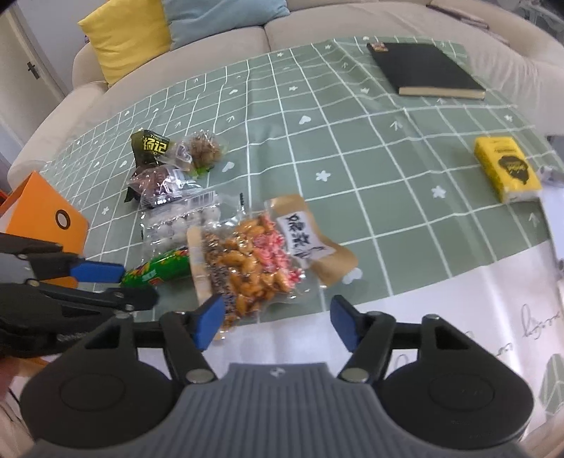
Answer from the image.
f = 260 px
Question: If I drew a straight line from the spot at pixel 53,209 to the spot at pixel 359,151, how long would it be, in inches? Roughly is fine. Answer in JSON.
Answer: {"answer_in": 14}

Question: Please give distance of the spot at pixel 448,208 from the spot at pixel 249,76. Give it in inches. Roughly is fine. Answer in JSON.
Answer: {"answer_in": 16}

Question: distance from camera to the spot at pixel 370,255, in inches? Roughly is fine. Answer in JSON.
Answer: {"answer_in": 7}

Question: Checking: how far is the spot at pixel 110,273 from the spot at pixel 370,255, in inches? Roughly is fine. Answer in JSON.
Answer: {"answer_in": 8}

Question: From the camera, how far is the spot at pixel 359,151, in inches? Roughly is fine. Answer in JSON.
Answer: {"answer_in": 9}

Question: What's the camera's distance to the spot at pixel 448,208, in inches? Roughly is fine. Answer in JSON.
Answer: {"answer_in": 7}

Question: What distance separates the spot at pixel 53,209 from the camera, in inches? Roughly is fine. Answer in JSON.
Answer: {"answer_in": 9}

